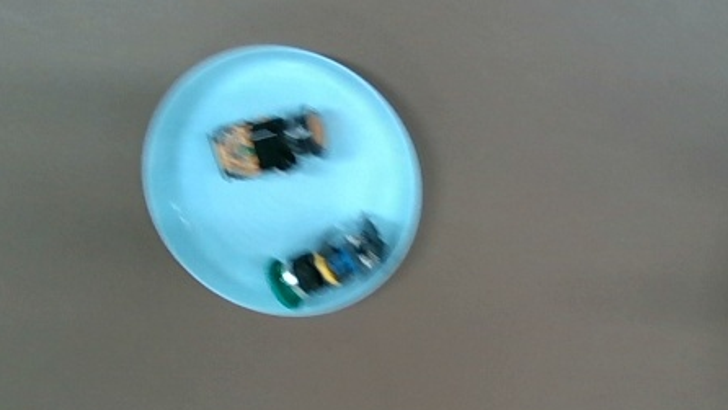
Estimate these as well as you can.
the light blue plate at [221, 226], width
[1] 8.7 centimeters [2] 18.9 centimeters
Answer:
[2] 18.9 centimeters
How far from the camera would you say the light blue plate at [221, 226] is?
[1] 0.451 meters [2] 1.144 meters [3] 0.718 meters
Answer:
[1] 0.451 meters
